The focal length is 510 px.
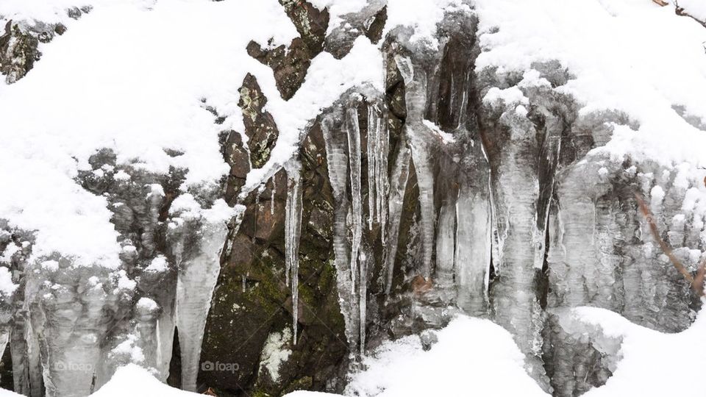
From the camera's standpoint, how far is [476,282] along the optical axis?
18.5 feet

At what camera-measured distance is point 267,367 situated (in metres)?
5.82

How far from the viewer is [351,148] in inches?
220

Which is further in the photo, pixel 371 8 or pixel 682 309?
pixel 371 8

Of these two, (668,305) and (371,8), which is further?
(371,8)

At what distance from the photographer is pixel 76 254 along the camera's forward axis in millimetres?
4746

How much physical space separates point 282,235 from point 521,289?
2.65m

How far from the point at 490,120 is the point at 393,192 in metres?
1.35

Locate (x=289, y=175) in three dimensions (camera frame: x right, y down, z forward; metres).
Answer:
(-0.70, -0.25, 5.57)

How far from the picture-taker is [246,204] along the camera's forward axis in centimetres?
546

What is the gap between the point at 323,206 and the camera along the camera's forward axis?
570cm

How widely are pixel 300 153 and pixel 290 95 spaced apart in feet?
2.55

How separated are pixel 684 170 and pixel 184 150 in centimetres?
508

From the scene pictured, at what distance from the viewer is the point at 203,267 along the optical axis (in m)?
5.25

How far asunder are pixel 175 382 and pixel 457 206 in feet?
12.0

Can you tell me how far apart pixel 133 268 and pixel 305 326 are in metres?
2.00

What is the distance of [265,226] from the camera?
551 cm

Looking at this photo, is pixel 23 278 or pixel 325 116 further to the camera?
pixel 325 116

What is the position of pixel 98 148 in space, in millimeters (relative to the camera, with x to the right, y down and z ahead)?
(-2539, -496, 5082)

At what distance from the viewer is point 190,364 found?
529 cm

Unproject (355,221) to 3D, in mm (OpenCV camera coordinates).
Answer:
(28, 253, 5562)
